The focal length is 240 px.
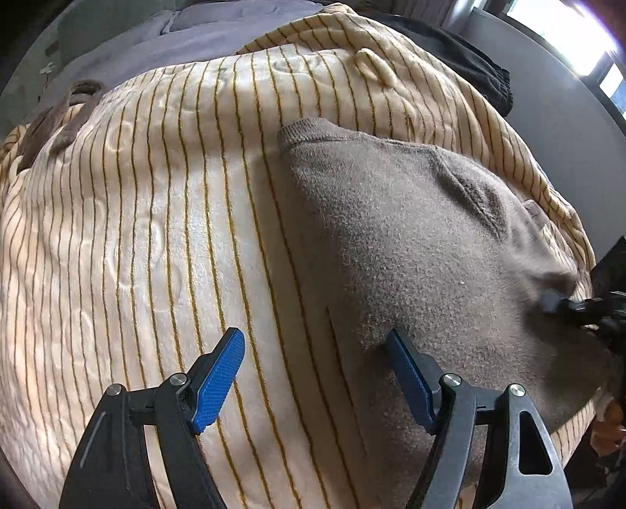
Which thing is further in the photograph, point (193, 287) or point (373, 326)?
point (193, 287)

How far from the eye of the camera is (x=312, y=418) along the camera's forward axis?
0.444ft

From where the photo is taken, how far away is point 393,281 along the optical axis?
12.9cm

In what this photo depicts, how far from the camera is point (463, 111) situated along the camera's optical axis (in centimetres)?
22.0

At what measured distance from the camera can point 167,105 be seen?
0.560 feet

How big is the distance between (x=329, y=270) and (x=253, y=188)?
102 millimetres

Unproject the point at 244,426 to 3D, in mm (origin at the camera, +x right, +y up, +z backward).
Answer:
(-46, -104, -127)

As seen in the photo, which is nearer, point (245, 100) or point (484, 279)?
point (484, 279)

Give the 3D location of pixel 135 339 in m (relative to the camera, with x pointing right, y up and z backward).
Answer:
(-0.136, -0.055, -0.141)

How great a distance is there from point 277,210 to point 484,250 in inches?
6.46

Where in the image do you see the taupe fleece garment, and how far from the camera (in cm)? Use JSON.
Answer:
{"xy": [410, 242], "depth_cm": 13.9}

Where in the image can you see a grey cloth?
[164,43]

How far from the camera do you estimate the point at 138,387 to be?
0.126 meters

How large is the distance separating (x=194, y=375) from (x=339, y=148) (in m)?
0.181

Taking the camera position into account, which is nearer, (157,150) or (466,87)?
(157,150)

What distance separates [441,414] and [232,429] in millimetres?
129

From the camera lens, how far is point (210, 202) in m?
0.188

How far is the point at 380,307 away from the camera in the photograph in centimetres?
12.4

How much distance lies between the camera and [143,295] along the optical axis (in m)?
0.158

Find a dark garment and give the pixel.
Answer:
(477, 74)
